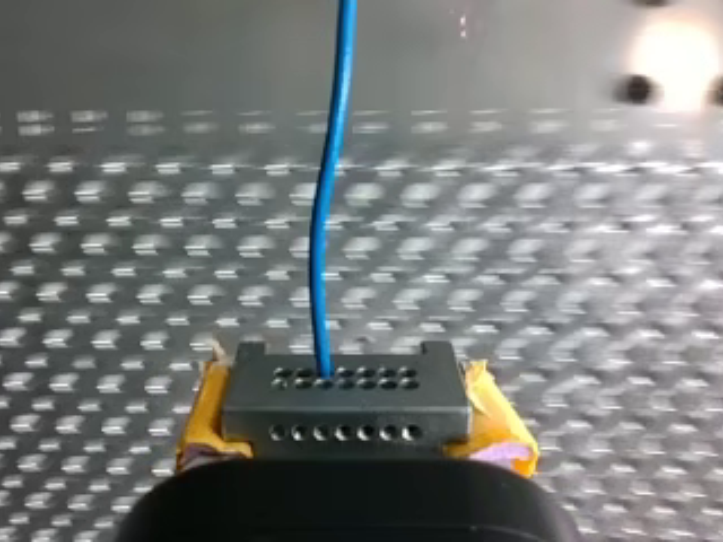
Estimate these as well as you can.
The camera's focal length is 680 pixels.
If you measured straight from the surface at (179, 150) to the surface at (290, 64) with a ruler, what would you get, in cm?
Approximately 5.0 cm
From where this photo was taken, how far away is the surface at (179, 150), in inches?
Approximately 9.6 in
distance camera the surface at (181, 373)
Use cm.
Approximately 27.3 cm
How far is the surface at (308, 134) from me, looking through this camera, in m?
Approximately 0.239 m
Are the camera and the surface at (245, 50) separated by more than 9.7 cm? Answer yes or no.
Yes
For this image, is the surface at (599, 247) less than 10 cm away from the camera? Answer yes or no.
No
